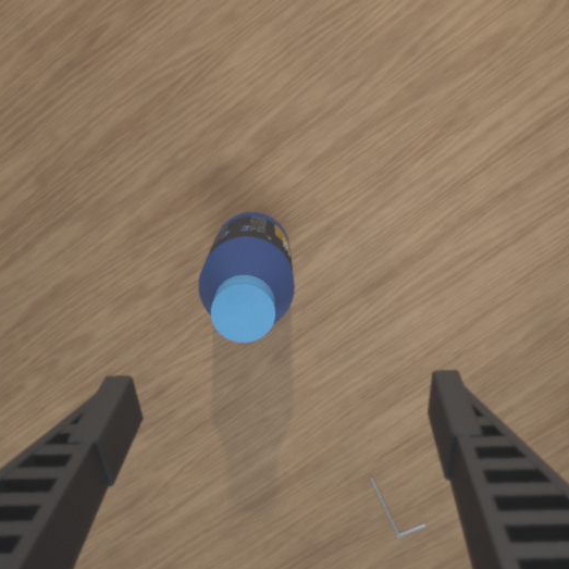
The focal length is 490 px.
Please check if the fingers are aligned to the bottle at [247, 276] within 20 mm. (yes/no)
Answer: no
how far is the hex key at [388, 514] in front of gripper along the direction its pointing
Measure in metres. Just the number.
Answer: 0.194
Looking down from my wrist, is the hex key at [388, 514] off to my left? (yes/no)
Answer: no
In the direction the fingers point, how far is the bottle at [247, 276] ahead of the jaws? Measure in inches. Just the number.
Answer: 4.9
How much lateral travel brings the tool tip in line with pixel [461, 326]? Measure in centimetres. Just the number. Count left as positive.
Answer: -11.6
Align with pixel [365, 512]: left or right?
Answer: right
